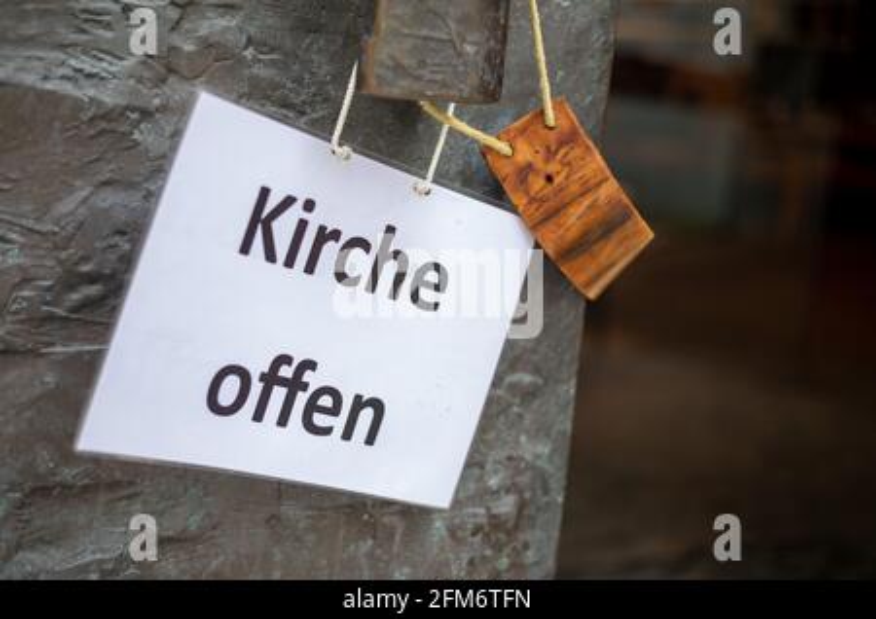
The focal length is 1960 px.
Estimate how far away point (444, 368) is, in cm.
109.4
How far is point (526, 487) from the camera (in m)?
1.220
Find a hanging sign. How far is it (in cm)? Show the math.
Position in the image: (308, 316)
Edge pixels: (121, 312), (507, 324)
Span in the image = sqrt((507 - 121)^2 + (324 - 312)^2) = 386 px
Actual span ≈ 20.6 cm
Depth = focal length * actual span / span in the image = 1960 * 20.6 / 386 = 104.6 cm
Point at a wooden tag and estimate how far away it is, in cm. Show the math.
Position in the image: (569, 199)
Edge pixels: (520, 119), (616, 275)
Span in the image = sqrt((616 - 520)^2 + (275 - 119)^2) = 183 px
Actual span ≈ 10.2 cm
Depth = focal length * actual span / span in the image = 1960 * 10.2 / 183 = 109.2 cm
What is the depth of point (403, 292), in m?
1.066
